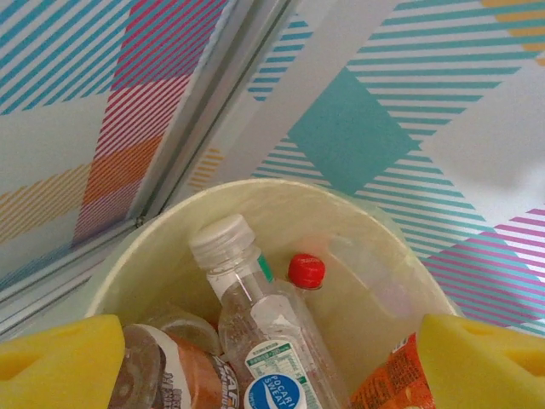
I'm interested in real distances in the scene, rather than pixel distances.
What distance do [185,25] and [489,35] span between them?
208 mm

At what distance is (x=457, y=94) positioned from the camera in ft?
0.78

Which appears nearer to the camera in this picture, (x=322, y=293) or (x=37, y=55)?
(x=37, y=55)

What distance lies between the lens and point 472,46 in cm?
22.1

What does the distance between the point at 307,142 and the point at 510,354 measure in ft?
0.89

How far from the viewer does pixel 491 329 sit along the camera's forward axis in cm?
7.8

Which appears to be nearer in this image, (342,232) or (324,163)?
(342,232)

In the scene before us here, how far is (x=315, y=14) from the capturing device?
0.27 meters

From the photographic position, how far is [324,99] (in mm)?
294

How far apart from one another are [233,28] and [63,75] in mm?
137

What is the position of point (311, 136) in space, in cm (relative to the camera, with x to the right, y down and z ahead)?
(4.1, -6.5, 31.8)

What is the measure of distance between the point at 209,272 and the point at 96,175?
195mm

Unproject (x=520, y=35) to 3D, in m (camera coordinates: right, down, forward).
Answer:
(0.157, -0.105, 0.205)

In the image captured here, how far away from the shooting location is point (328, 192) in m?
0.24

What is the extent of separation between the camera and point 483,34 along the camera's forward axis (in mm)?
215

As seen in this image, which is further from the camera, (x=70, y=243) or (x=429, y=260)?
(x=70, y=243)

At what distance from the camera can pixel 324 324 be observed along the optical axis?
1.042 feet

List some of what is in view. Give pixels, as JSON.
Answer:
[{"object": "clear bottle", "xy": [264, 331]}]
